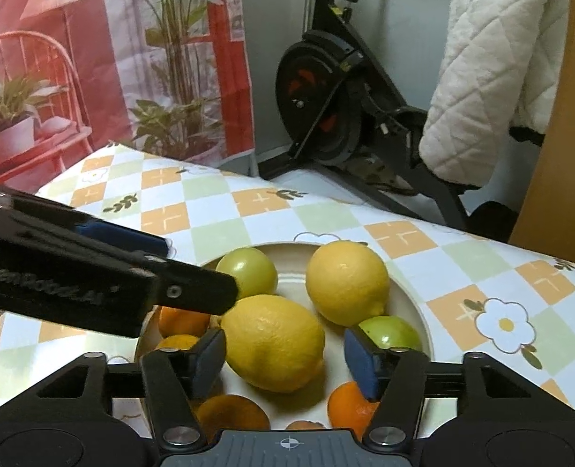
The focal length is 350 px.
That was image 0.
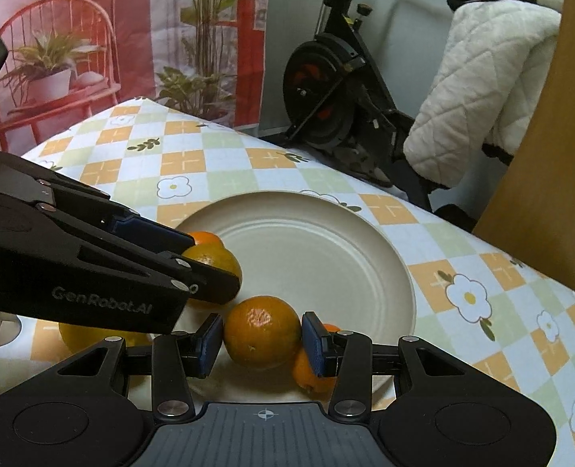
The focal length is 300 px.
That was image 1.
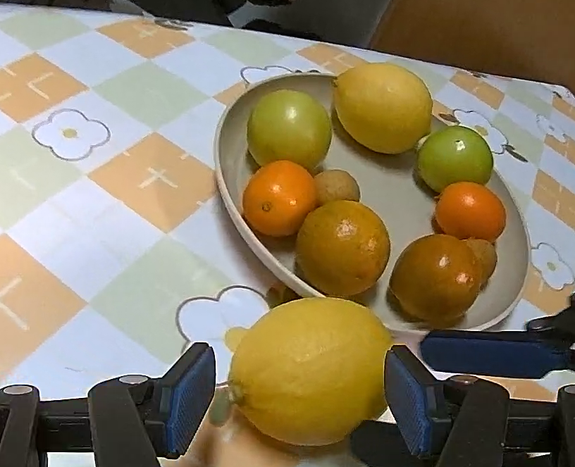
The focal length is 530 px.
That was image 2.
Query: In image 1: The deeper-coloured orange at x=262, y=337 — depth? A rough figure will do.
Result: 13 centimetres.
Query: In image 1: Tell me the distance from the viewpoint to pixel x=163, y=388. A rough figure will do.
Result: 6 centimetres.
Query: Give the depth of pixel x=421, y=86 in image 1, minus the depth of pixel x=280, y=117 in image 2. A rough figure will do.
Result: 74 centimetres.
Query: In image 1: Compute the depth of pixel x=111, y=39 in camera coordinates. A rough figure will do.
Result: 62 centimetres.
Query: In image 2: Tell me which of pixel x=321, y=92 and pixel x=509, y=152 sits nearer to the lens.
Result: Pixel x=321, y=92.
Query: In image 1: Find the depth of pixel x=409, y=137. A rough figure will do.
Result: 64 centimetres.
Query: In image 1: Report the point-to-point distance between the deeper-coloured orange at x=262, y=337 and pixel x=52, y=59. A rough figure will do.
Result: 95 centimetres.
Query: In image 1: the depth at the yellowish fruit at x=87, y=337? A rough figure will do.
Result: 14 centimetres.
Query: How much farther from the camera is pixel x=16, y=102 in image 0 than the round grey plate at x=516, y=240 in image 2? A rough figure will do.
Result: 34 centimetres.
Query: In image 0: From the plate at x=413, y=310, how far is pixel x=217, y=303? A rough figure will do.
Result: 15 centimetres.
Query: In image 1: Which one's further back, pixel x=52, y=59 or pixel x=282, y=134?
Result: Pixel x=282, y=134.
